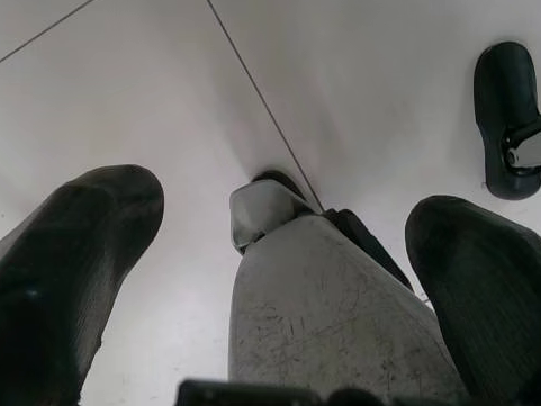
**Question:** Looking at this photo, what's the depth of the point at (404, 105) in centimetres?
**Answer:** 56.2 cm.

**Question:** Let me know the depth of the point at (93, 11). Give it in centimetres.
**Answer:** 53.7 cm.

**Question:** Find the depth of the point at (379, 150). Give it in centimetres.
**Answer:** 57.2 cm.

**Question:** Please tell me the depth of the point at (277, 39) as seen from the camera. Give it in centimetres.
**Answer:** 54.7 cm.

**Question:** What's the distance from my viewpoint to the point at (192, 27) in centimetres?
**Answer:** 54.1 cm.

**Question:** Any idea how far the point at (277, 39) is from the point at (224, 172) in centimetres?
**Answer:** 17.4 cm.

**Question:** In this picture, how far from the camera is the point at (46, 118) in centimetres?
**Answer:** 56.2 cm.

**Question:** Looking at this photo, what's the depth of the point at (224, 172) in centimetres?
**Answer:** 57.4 cm.

